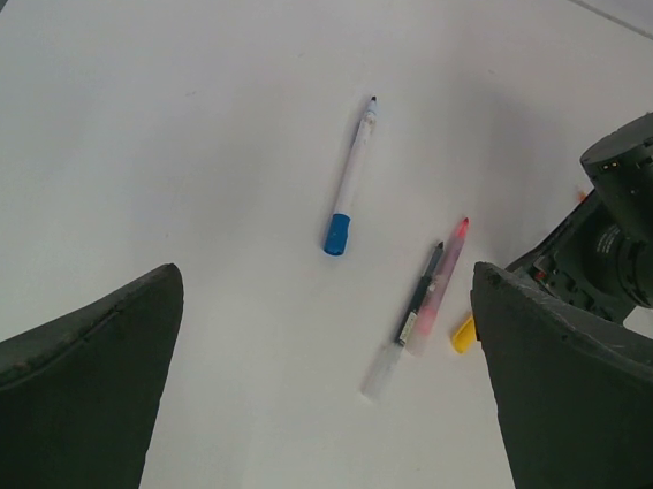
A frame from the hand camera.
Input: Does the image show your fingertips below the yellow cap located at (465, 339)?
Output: no
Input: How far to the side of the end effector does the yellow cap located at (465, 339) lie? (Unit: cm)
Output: right 11.5
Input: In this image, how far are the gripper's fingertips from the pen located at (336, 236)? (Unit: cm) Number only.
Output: 25.3
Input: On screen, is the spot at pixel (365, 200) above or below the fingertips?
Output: above
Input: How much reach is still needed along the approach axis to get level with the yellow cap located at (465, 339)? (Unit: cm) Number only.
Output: 10.1
